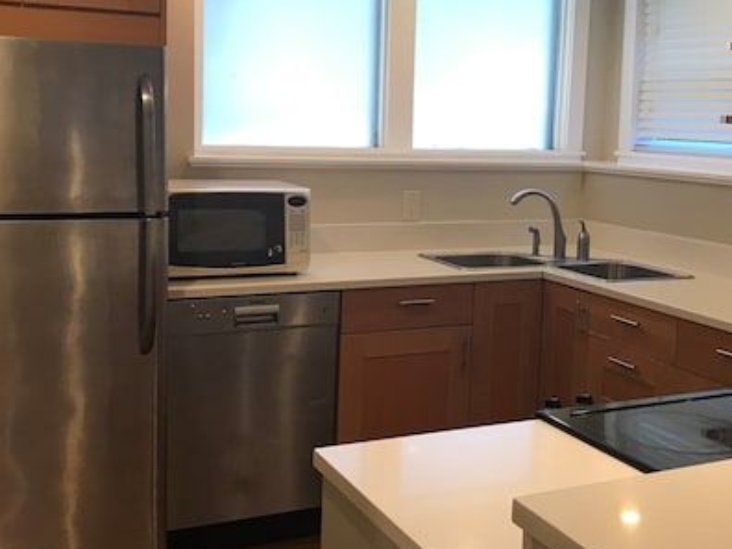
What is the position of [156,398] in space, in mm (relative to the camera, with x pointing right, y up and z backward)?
(-592, -350, -2845)

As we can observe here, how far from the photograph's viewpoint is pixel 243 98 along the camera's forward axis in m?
3.76

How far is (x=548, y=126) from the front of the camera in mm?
4376

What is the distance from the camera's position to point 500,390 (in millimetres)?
3535

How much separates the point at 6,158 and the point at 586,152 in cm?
268

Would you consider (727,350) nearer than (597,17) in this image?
Yes

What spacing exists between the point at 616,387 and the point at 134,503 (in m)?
1.55

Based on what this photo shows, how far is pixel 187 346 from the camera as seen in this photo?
3073 mm

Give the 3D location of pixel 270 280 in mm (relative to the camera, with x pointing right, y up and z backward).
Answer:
(-307, -17, -3210)

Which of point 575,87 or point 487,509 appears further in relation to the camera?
point 575,87

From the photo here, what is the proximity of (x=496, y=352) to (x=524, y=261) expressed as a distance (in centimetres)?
57

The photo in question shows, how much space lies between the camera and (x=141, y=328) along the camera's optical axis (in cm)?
277

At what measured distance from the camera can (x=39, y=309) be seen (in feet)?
8.74

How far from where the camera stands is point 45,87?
101 inches

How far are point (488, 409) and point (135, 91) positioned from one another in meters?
1.68

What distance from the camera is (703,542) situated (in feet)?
3.09

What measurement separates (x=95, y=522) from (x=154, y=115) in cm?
115

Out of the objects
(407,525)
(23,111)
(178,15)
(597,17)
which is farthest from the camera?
(597,17)

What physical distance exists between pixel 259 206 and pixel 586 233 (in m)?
1.45

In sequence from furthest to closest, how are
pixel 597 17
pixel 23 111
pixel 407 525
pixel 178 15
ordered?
pixel 597 17
pixel 178 15
pixel 23 111
pixel 407 525

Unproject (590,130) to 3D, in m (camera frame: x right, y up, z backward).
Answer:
(1.03, 0.66, -4.38)

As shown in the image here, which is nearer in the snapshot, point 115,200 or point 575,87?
point 115,200

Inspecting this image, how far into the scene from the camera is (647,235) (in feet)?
13.0
